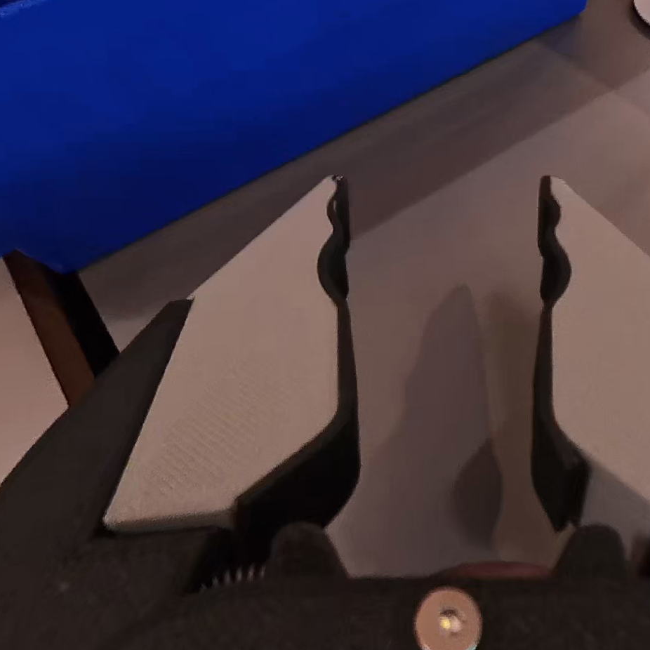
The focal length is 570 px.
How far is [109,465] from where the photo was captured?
0.254 feet

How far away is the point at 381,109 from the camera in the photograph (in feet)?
0.789

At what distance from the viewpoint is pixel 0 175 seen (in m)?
0.189

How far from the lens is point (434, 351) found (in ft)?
0.629

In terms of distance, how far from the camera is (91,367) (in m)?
0.225

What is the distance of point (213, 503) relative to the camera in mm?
71

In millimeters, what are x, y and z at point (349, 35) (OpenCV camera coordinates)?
(10, -109, 199)

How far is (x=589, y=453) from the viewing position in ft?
0.218

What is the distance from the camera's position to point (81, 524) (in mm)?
72

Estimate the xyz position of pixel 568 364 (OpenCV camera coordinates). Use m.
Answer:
(0.036, 0.006, 0.077)

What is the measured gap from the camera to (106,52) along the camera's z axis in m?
0.167

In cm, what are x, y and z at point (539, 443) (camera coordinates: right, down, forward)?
(3.1, 1.6, 7.7)
